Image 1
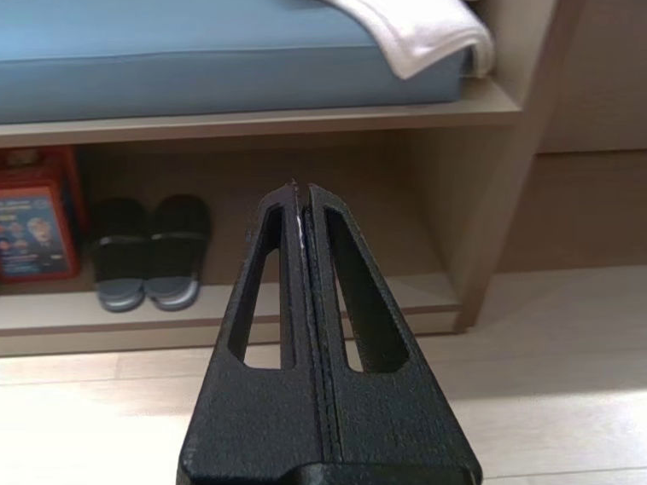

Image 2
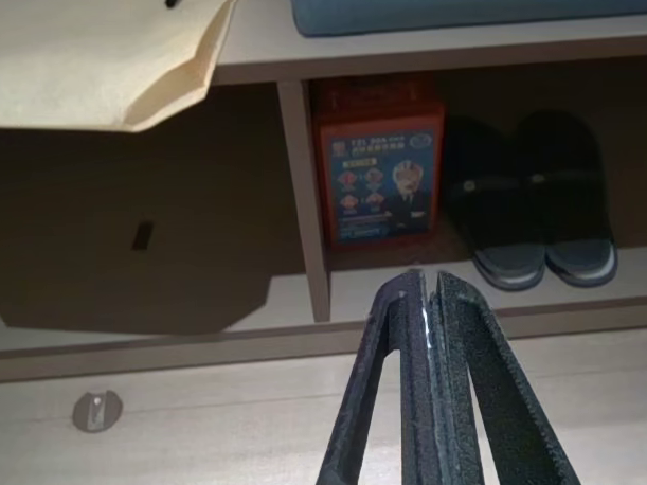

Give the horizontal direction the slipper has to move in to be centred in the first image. right
